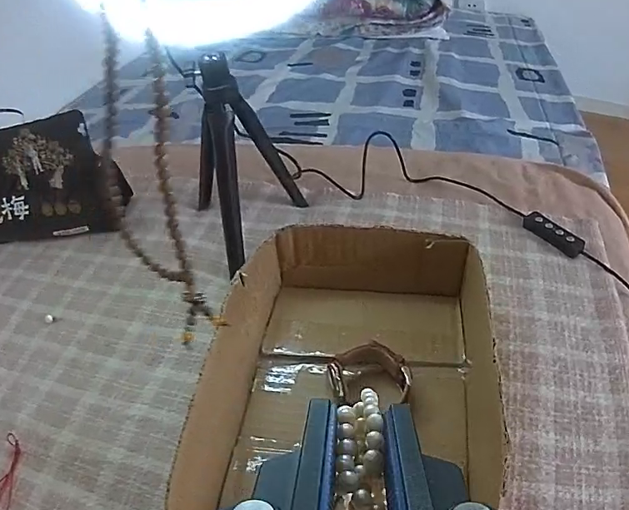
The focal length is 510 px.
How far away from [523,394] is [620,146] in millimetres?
1343

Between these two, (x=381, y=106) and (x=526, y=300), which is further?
(x=381, y=106)

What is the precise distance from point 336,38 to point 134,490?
1069mm

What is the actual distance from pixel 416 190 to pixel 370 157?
0.298ft

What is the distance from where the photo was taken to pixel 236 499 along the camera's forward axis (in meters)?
0.294

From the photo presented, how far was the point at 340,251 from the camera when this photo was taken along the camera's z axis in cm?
42.0

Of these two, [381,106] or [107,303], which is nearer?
[107,303]

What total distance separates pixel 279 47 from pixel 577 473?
1.045 meters

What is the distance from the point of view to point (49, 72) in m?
0.914

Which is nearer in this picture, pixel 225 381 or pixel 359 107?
pixel 225 381

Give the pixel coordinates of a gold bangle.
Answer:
(376, 364)

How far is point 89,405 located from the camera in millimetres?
363

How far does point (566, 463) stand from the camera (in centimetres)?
29.2

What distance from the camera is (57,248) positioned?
1.741 feet

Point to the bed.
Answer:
(13, 368)

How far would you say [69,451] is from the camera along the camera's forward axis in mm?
330

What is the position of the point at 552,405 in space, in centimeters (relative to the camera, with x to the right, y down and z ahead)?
(17.1, 10.8, 32.9)

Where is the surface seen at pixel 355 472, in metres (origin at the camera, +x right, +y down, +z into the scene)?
(0.009, 0.050, 0.111)

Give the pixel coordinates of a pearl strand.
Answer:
(359, 452)

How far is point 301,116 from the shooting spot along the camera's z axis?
0.780m
